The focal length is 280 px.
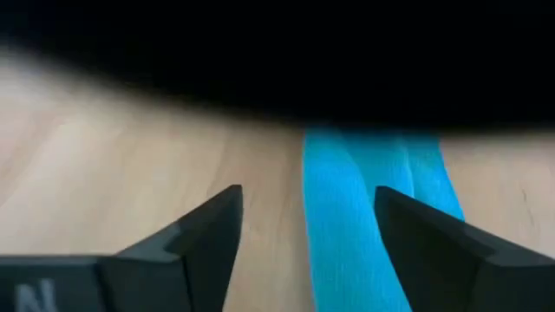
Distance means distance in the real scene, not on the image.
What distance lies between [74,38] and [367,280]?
23.7 centimetres

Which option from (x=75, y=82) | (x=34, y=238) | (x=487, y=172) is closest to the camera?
(x=34, y=238)

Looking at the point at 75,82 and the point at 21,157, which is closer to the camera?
the point at 21,157

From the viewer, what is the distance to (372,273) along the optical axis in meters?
0.15

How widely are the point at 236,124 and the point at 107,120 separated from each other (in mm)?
75

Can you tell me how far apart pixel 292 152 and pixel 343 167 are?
0.03 m

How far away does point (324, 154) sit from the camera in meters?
0.18

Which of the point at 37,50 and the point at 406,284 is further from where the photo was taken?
the point at 37,50

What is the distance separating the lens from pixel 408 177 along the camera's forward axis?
18.1cm

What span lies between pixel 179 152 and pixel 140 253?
11.0cm

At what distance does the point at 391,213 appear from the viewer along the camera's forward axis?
8.0cm

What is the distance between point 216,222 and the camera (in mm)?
75

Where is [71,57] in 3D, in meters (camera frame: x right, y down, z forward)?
(-0.133, -0.064, 0.179)

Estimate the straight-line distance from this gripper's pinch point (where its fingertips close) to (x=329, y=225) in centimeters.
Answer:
5.6

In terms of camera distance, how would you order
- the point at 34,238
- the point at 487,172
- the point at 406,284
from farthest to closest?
the point at 487,172 > the point at 34,238 > the point at 406,284

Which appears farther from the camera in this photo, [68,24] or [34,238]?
[68,24]

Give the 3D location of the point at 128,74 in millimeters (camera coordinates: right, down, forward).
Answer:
(-97, -54, 181)

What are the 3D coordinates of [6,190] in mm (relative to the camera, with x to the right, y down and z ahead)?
(-134, 16, 137)

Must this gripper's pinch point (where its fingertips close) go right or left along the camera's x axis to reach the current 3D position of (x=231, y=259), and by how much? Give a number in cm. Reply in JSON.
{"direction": "left", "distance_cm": 2.6}

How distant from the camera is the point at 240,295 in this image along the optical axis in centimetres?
13.5

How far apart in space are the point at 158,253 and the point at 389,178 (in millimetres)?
152

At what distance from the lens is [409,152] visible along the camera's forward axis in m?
0.19

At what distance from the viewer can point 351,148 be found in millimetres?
185

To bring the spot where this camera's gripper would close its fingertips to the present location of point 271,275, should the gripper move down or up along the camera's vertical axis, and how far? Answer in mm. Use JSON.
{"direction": "down", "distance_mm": 41}

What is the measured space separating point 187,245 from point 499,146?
247 millimetres

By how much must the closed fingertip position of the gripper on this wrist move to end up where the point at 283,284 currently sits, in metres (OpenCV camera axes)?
(-0.008, 0.046, 0.031)

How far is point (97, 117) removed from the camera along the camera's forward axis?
16.3 centimetres
